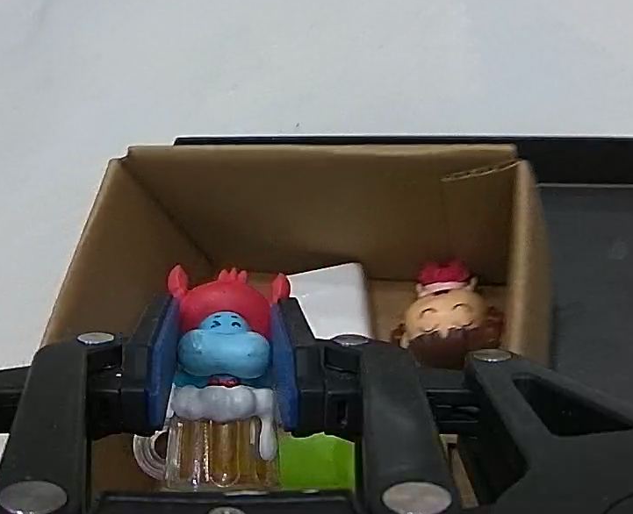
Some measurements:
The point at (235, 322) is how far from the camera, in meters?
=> ~0.13 m.
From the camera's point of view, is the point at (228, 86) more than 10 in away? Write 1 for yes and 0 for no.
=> 1
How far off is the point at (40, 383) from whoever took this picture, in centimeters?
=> ~8 cm.
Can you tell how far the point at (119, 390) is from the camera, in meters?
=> ~0.09 m.
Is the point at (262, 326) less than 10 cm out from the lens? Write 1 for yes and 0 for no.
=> 0
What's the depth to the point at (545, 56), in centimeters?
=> ~31 cm.
